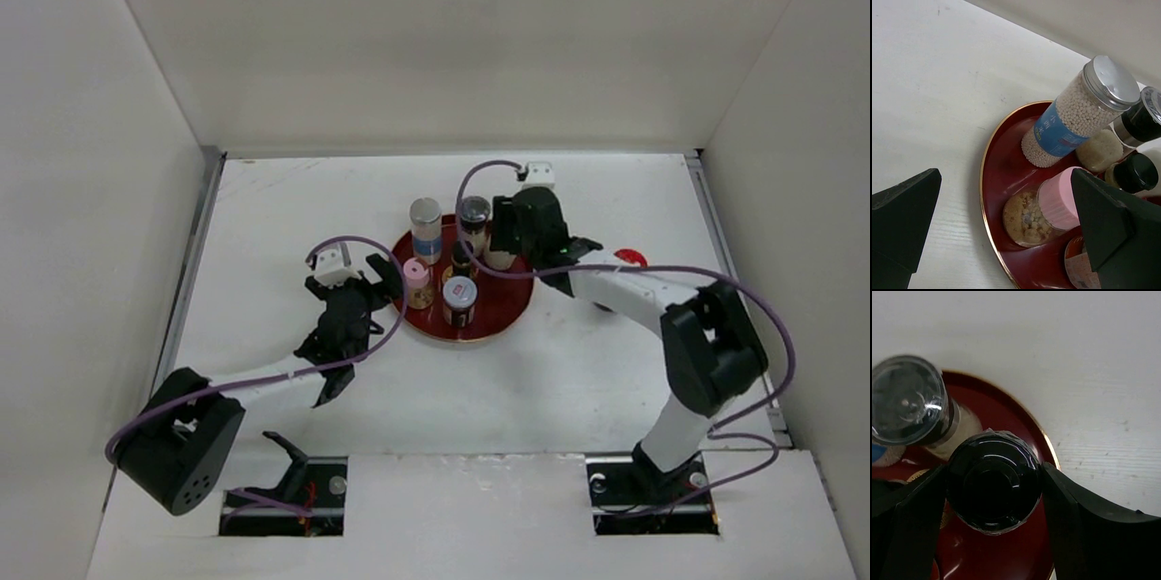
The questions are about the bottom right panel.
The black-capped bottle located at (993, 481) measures 5.4 centimeters across.
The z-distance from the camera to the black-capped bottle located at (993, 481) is 13.1 centimeters.
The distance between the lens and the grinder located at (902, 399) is 15.1 centimeters.
